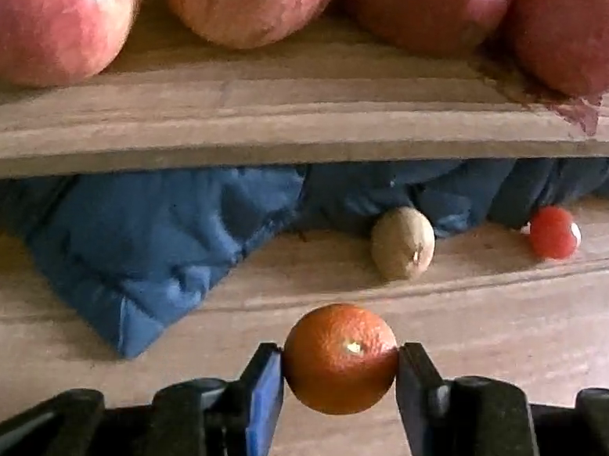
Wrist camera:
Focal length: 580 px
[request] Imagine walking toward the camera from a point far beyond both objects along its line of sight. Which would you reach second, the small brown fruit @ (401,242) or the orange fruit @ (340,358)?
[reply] the orange fruit
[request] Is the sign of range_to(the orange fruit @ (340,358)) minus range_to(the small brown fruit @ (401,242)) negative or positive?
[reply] negative
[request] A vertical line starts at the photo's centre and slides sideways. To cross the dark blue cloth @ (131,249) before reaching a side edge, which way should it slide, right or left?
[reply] left
